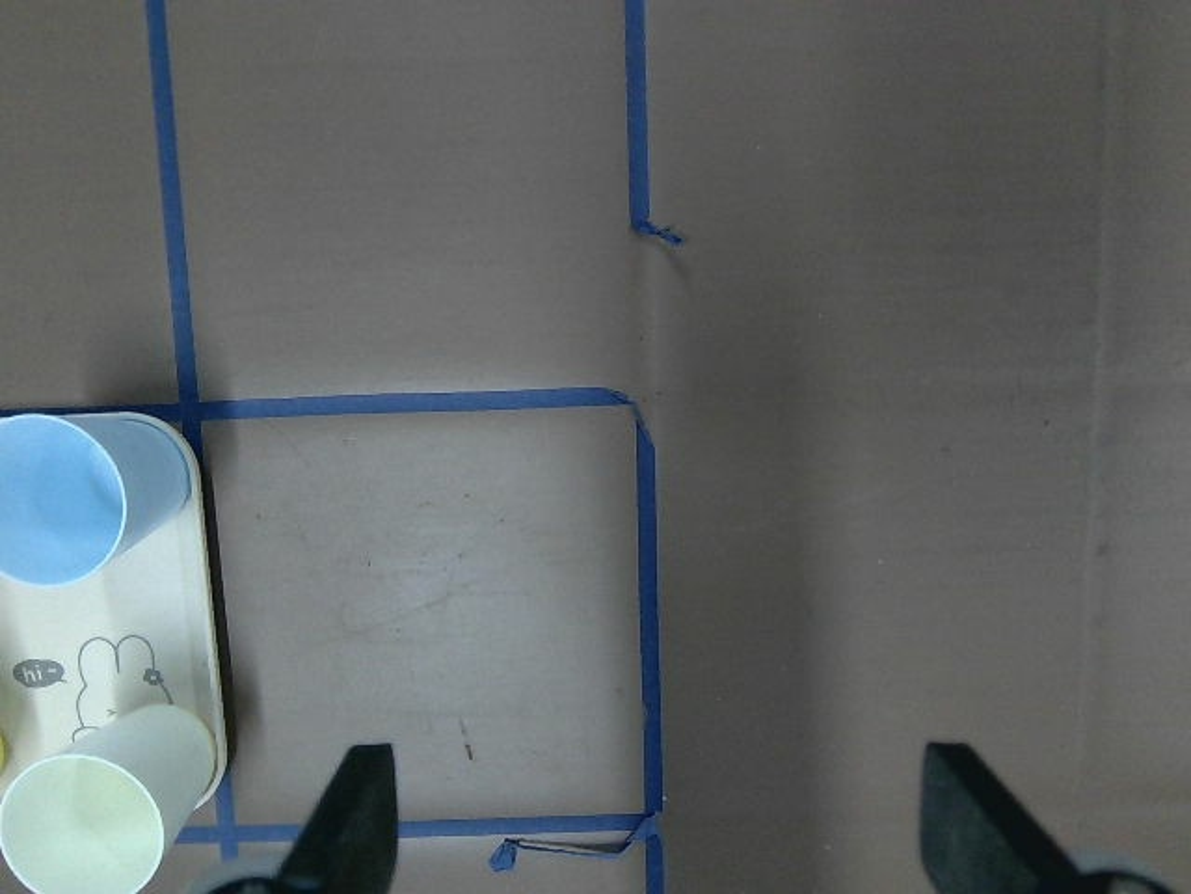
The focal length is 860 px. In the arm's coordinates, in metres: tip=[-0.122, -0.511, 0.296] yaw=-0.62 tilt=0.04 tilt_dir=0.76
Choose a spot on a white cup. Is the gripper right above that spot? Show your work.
White cup: pixel (93, 814)
Going straight down, the gripper lands at: (623, 516)
Gap right in the image ≈ -0.278 m
Gap up in the image ≈ -0.147 m
Image right, in the arm's axes = (cos(yaw), sin(yaw)) = (cos(-0.62), sin(-0.62)) = (0.814, -0.581)
Image up, in the arm's axes = (-sin(yaw), cos(yaw)) = (0.581, 0.814)
Move = gap right × image right + gap up × image up = -0.278 × (0.814, -0.581) + (-0.147) × (0.581, 0.814) = (-0.312, 0.042) m
New position = tip + move = (-0.122, -0.511) + (-0.312, 0.042) = (-0.434, -0.469) m
Length of the move = √((-0.312)² + 0.042²) = 0.315 m
Lined up (within 0.02 m)? 0.315 ≥ 0.02, so no
